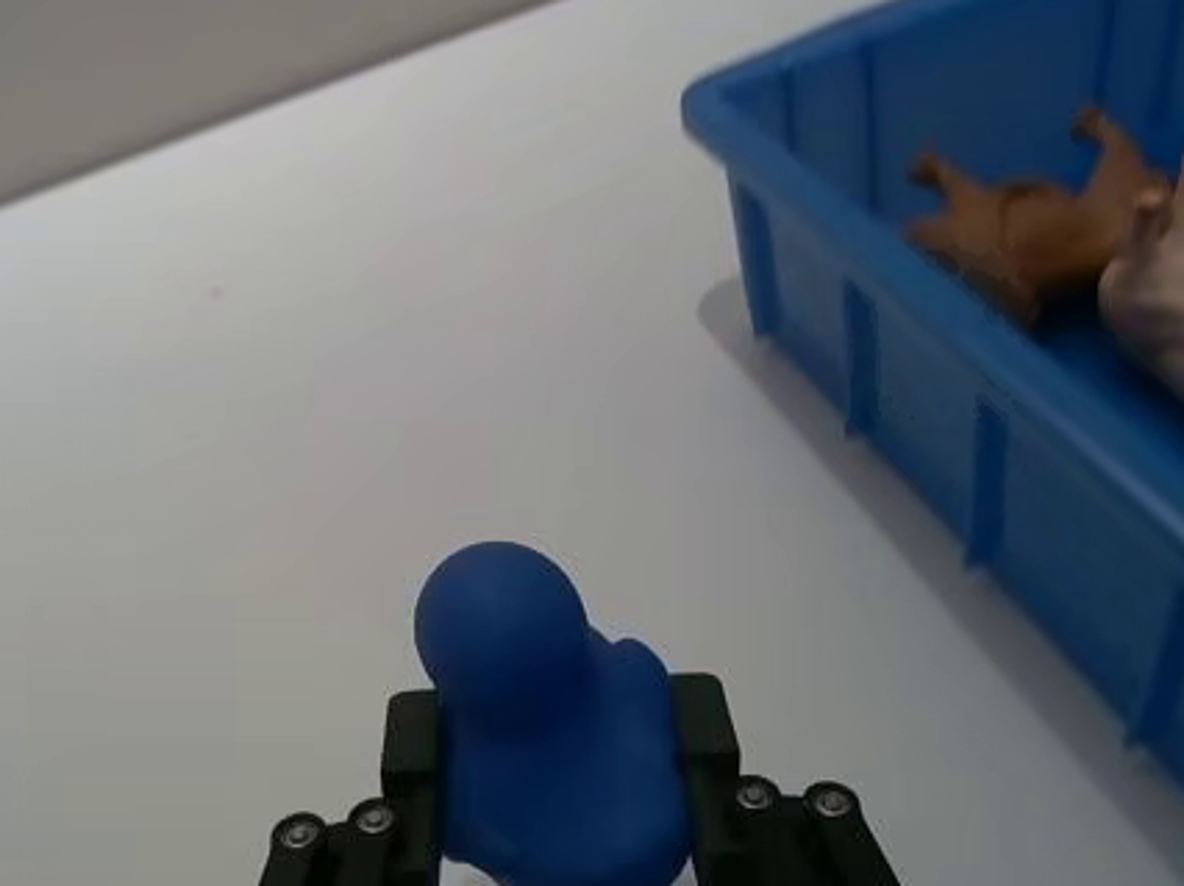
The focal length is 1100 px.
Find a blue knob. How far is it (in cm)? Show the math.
Position in the image: (537, 731)
Opposite edges: (442, 745), (673, 712)
Size in the image = sqrt((673 - 442)^2 + (745 - 712)^2) = 233 px
True size ≈ 3.6 cm
Depth = focal length * true size / size in the image = 1100 * 3.6 / 233 = 17.0 cm
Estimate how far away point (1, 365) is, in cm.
37.0
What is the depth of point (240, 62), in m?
0.481
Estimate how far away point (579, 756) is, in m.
0.161
